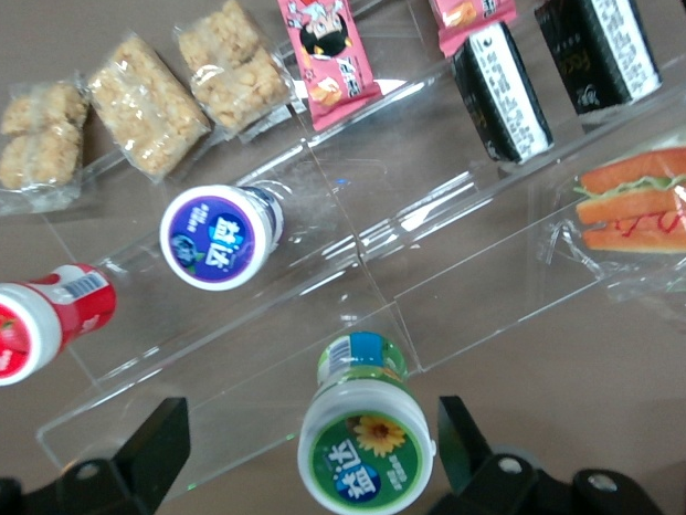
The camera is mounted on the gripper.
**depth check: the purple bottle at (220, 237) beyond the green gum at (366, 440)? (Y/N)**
Y

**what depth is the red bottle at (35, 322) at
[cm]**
22.9

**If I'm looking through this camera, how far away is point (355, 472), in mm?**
170

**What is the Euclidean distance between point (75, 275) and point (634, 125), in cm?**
35.1

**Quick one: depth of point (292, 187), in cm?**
38.0

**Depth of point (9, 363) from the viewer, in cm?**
23.2

